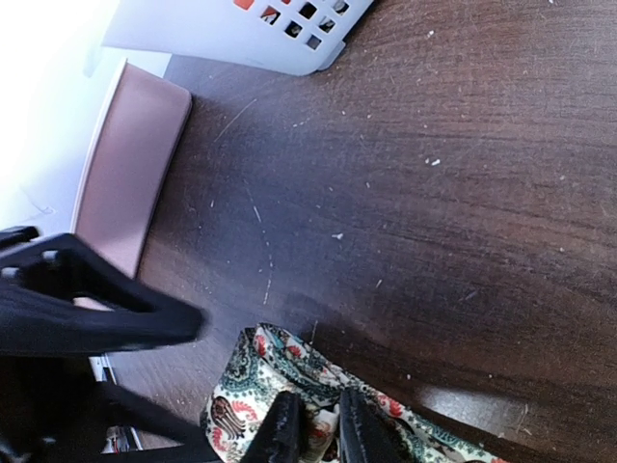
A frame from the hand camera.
The distance from the camera to the point at 115,214 is 29.3cm.
The distance from the camera to the point at 79,122 is 45.4cm.
The distance from the camera to the point at 78,38 is 41.8cm.
The distance from the camera to the point at 460,422 is 7.9cm.
The distance from the camera to the point at 453,87 is 10.1cm.
The distance from the camera to the point at 390,90 is 12.3cm.
